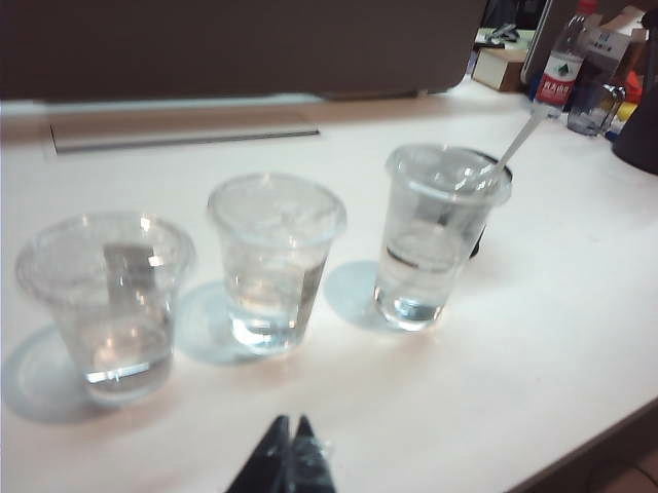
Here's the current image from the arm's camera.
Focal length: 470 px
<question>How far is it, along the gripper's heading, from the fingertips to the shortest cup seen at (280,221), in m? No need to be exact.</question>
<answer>The shortest cup seen at (280,221): 0.22 m.</answer>
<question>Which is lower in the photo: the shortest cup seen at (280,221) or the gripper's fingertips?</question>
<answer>In the photo, the gripper's fingertips appear lower than the shortest cup seen at (280,221).</answer>
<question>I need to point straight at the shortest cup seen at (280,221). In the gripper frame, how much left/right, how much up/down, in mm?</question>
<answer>Move the gripper 31 mm to the left and 56 mm down.</answer>
